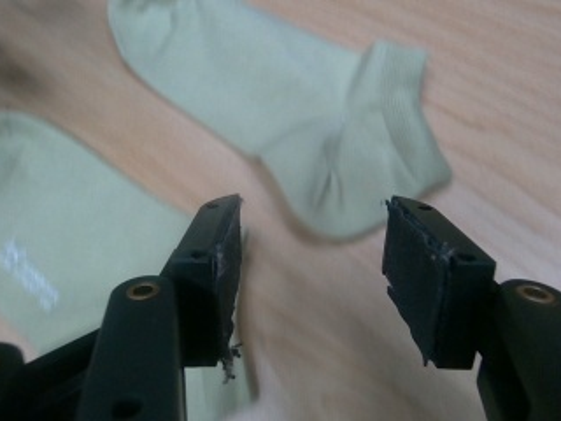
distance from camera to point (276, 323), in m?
Roughly 0.148 m

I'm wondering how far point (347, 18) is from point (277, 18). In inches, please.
Roughly 1.5 in

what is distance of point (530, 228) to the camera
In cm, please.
Roughly 15.2 cm

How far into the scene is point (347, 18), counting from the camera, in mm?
Roughly 203 mm

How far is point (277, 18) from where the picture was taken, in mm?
Roughly 208 mm

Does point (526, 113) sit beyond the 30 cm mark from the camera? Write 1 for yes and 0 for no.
0

